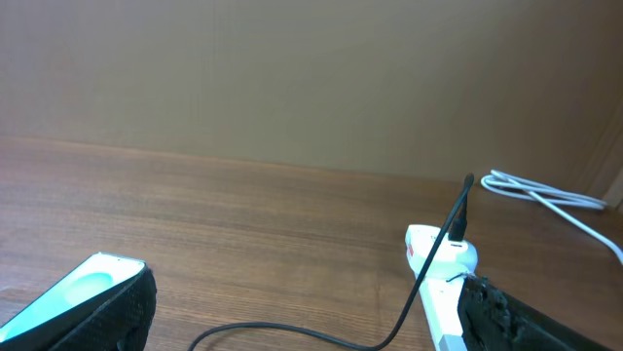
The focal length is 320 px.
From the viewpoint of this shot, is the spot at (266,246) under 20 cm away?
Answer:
no
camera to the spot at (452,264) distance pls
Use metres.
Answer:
0.328 m
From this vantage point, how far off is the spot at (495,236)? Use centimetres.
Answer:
46.9 cm
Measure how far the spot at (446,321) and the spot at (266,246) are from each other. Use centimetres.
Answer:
21.9 cm
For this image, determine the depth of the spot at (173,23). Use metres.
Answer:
0.550 m
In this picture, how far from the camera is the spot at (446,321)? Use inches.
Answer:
11.4 in
